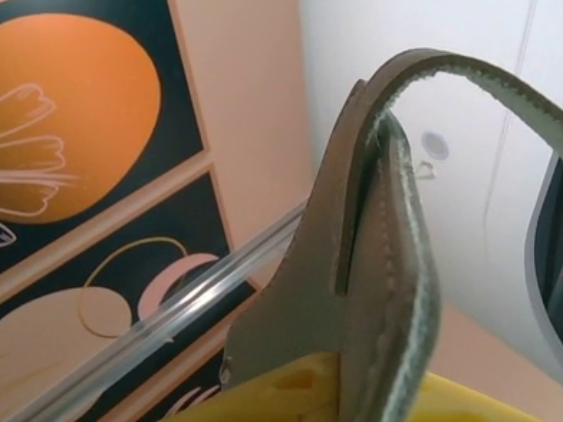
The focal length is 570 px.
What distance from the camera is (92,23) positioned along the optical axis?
0.628m

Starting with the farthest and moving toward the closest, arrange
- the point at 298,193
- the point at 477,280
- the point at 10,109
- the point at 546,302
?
the point at 477,280, the point at 546,302, the point at 298,193, the point at 10,109

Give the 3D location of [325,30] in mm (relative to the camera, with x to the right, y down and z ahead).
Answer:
(208, -848, 2621)

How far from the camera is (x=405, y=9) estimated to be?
2.141 meters

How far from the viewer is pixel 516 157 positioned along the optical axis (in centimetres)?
216.3

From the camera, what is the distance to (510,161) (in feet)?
7.218

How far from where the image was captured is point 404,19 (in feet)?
7.147

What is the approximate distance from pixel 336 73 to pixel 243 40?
203.2 centimetres

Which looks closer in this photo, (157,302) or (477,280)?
(157,302)

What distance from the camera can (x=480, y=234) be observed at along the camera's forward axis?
2.628m

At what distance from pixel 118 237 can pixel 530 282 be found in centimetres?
224.2

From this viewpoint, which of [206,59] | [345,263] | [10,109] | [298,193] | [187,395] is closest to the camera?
[345,263]

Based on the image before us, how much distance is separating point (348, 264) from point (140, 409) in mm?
906

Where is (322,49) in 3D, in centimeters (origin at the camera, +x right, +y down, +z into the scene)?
(20.2, -78.8, 272.6)

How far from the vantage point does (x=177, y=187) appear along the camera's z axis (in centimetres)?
86.0

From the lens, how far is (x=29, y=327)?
32.18 inches

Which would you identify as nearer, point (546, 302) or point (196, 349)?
point (196, 349)

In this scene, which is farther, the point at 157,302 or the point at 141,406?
the point at 157,302

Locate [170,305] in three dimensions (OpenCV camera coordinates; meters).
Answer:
(-0.186, 0.158, 0.995)

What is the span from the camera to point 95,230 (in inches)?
31.45

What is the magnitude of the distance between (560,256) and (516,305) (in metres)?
0.442

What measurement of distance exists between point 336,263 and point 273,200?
3.135 ft

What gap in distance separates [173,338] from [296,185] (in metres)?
0.344
